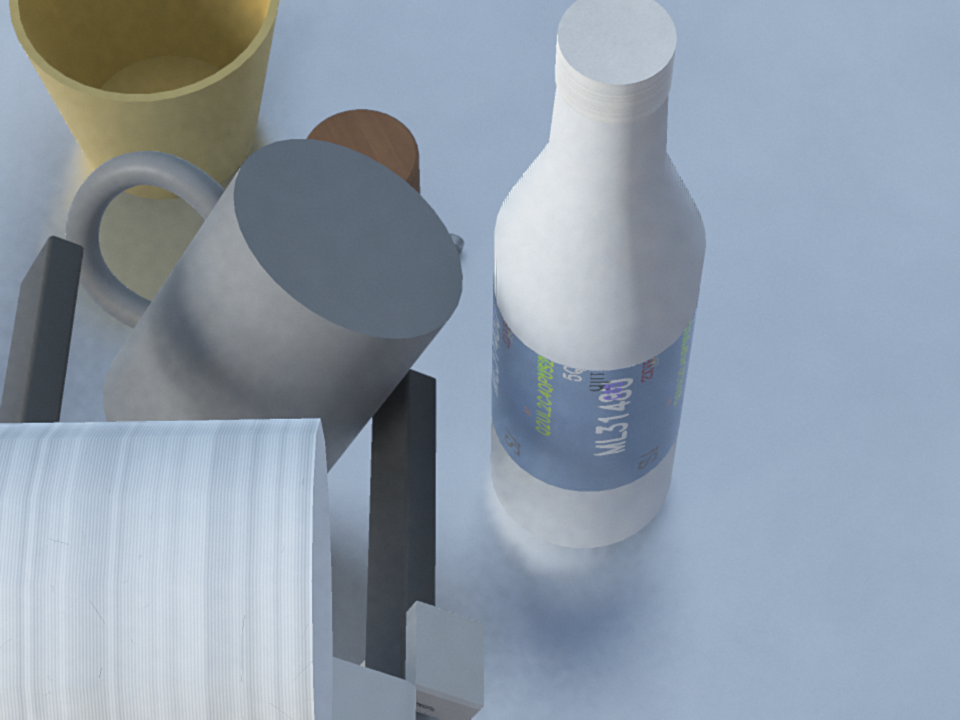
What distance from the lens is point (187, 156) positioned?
858 millimetres

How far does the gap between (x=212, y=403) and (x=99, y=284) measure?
0.064m

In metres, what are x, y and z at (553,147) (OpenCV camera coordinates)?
(0.019, -0.056, 0.669)

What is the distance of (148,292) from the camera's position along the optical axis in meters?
0.868

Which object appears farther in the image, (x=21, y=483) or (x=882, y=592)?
(x=882, y=592)

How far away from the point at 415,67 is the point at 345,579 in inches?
8.10

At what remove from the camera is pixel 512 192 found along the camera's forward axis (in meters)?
0.712

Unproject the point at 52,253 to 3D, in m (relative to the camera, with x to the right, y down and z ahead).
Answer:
(-0.118, -0.029, 0.698)

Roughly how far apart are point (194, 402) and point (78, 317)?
0.156m

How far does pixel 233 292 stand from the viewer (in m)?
0.696

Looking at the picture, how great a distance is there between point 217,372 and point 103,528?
296 millimetres

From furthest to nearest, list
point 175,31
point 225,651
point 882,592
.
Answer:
point 175,31 > point 882,592 > point 225,651

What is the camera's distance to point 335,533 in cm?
82.2

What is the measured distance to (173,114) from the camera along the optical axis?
826 millimetres

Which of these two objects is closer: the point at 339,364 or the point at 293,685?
the point at 293,685

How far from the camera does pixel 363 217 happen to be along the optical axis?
72.1cm

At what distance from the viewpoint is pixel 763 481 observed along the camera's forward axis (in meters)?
0.832
